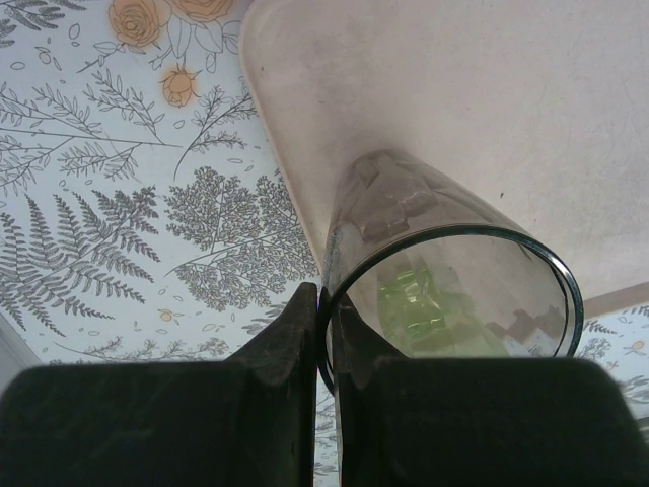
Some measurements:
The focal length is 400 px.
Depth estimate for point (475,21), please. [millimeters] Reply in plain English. The depth of point (475,21) is 217 mm.
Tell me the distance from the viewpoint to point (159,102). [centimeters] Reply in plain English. The distance between the lens and point (159,102) is 23.3 cm.
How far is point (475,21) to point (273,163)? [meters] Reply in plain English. Going straight from point (475,21) to point (273,163) covers 0.140 m.
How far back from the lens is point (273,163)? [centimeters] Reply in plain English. Relative to the camera, point (273,163) sits at a depth of 25.1 cm.
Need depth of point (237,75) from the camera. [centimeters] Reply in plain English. From the viewpoint of this photo, point (237,75) is 22.9 cm away.
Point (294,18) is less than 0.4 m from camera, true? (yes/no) yes
